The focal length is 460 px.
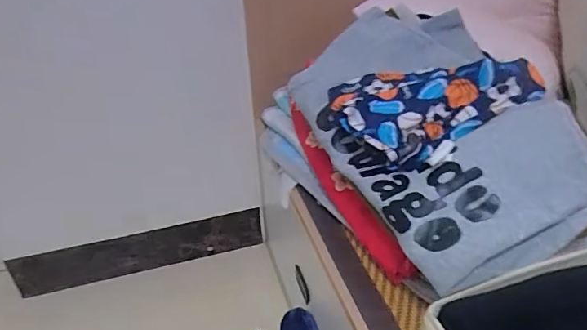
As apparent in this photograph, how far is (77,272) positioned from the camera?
1148mm

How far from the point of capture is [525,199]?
1.579 feet

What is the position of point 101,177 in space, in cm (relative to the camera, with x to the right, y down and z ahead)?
(-42.6, 2.8, 103.4)

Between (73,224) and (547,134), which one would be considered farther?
(73,224)

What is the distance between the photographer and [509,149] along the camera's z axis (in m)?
0.512

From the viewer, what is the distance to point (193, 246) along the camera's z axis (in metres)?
1.194

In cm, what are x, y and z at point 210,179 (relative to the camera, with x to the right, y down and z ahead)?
(-19.3, 3.3, 107.2)

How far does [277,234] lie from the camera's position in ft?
4.126

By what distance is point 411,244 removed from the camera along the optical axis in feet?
1.692

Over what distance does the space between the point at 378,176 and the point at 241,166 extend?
0.534 metres

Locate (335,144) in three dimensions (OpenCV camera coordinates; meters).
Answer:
(0.059, -0.029, 0.646)

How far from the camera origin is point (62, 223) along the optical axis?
3.657ft

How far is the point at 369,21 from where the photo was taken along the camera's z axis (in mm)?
686

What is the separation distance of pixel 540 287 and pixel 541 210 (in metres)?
0.128

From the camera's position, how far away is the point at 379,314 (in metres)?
0.587

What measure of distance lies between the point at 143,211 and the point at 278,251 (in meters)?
0.394

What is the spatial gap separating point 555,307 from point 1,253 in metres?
1.244

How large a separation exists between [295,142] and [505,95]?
1.245 ft

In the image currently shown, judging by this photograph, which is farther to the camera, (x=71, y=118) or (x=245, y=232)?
(x=245, y=232)

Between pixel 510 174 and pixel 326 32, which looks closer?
pixel 510 174

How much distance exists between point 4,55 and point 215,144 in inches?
15.57

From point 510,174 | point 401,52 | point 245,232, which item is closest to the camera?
point 510,174

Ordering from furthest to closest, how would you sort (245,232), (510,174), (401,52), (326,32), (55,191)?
(245,232) > (55,191) > (326,32) > (401,52) > (510,174)
